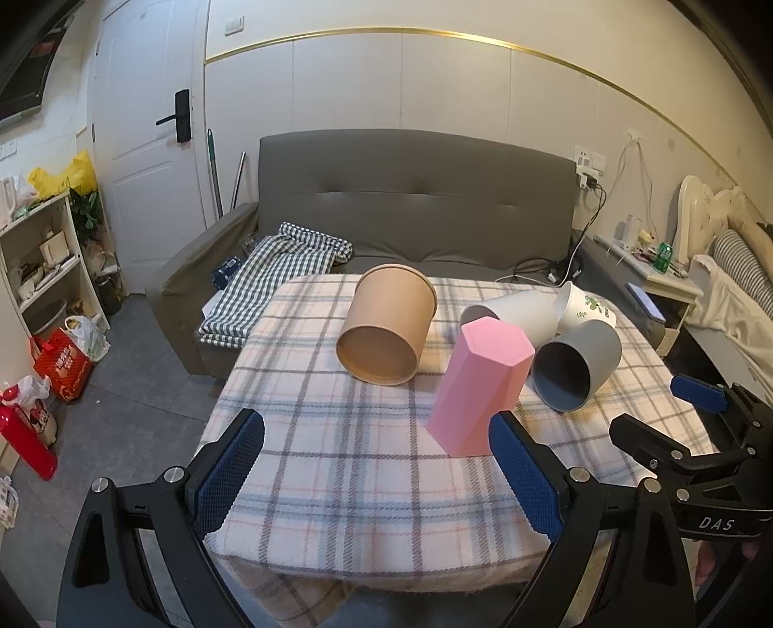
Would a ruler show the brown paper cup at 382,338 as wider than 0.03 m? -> yep
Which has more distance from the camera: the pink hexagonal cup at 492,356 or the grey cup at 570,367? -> the grey cup
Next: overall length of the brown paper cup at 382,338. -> approximately 0.117 m
